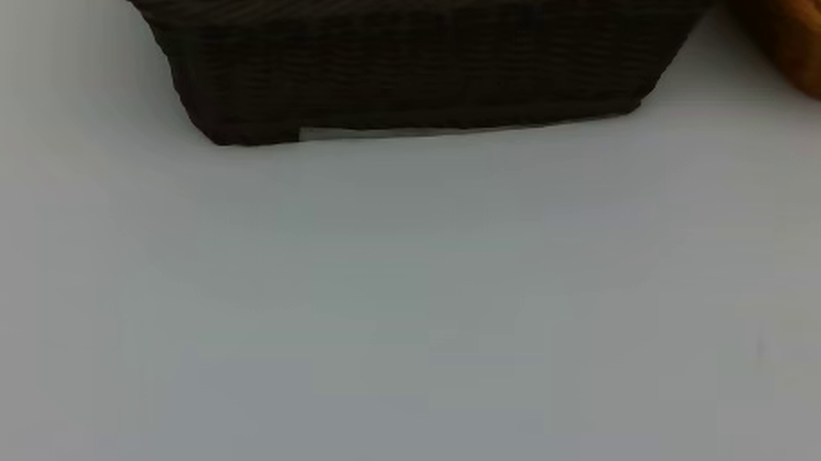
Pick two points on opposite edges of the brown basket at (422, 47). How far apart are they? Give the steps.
Real size: about 25.5 cm
Edges: (132, 0), (713, 0)
Size in pixels = 713 - 132 = 581 px
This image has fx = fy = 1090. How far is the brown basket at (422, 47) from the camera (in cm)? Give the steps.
Distance from the camera = focal length * real size / size in pixels = 1090 * 25.5 / 581 = 47.8 cm
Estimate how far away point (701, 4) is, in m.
0.491
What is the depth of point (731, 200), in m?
0.532
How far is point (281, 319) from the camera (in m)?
0.470
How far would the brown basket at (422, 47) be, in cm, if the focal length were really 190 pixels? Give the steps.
Distance from the camera = focal length * real size / size in pixels = 190 * 25.5 / 581 = 8.3 cm
